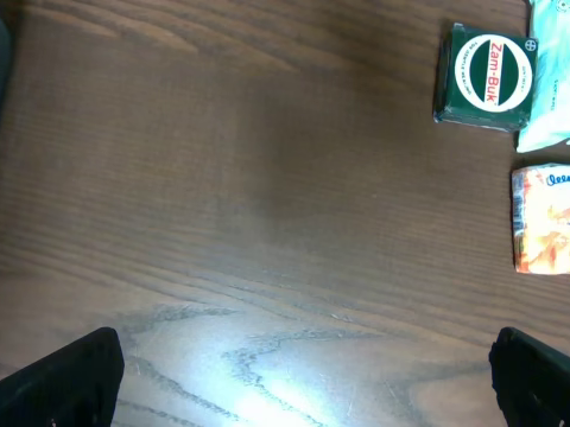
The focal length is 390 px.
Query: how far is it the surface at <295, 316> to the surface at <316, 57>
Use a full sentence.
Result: A straight line from the surface at <295, 316> to the surface at <316, 57> would be 19.2 centimeters long.
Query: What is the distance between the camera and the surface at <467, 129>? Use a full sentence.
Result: Seen from the camera, the surface at <467, 129> lies at a depth of 28.2 centimeters.
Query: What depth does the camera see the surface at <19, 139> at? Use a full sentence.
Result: In camera coordinates, the surface at <19, 139> has a depth of 29.1 centimeters.
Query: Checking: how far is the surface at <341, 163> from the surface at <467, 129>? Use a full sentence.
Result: A string stretched from the surface at <341, 163> to the surface at <467, 129> would measure 9.8 centimeters.
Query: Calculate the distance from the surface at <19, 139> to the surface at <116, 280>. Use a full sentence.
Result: Measured in 3D, the distance from the surface at <19, 139> to the surface at <116, 280> is 12.7 centimeters.
